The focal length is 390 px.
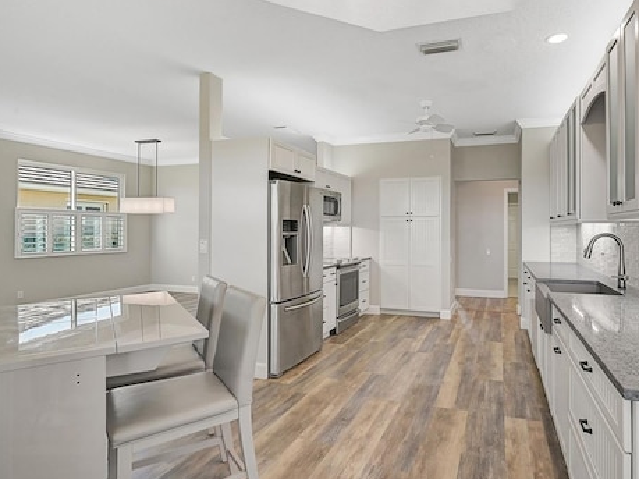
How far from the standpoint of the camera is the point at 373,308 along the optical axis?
235 inches

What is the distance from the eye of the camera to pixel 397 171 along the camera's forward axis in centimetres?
582

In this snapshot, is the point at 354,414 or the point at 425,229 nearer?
the point at 354,414

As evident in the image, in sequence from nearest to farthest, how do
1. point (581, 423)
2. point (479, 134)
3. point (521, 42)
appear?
point (581, 423), point (521, 42), point (479, 134)

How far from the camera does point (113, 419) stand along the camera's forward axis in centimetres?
168

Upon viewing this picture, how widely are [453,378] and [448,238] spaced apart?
2.65 meters

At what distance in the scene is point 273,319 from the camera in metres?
3.61

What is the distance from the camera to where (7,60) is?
380cm

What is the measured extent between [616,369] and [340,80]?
3.36 m

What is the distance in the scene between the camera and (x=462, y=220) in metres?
7.22

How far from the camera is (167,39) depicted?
315 centimetres

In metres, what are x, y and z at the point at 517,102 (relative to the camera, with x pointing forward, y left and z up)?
(4.12, -2.25, 1.56)

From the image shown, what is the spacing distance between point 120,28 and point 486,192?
617 centimetres

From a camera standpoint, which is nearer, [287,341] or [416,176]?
[287,341]

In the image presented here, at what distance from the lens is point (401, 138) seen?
226 inches

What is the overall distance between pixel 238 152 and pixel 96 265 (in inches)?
220

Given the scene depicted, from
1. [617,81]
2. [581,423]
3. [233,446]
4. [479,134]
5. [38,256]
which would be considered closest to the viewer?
[581,423]

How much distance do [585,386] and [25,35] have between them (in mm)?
4307

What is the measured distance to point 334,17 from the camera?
2319mm

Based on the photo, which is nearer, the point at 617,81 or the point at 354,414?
the point at 617,81

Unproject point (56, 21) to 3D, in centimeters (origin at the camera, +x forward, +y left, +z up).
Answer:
(298, 183, 155)

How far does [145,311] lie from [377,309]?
4.22 meters

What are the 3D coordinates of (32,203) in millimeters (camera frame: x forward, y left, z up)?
(7057, 4613, 601)
